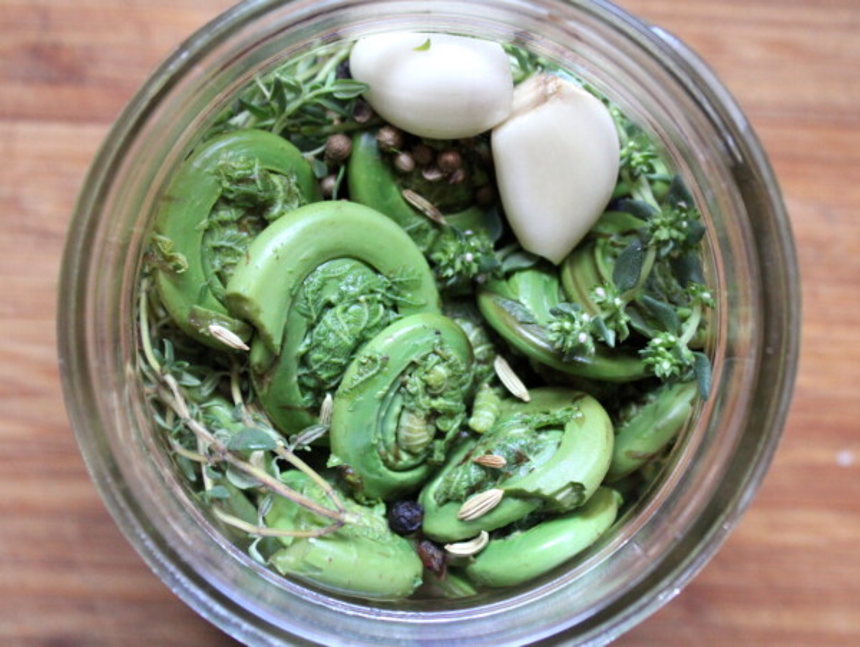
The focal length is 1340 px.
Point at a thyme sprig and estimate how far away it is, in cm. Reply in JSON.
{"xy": [212, 442], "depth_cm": 16.7}
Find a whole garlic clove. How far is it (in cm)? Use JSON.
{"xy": [555, 164], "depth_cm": 17.6}
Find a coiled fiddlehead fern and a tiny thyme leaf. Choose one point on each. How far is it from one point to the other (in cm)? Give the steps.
Coiled fiddlehead fern: at (222, 223), depth: about 17.2 cm
Tiny thyme leaf: at (628, 267), depth: about 17.1 cm
Offset in the image plane: about 5.2 cm
Depth offset = 17.2 - 17.1 = 0.1 cm
Total distance = sqrt(offset in the image plane^2 + depth offset^2) = sqrt(5.2^2 + 0.1^2) = 5.2 cm
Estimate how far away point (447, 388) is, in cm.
17.2
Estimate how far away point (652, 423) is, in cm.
17.5
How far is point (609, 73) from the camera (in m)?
0.18
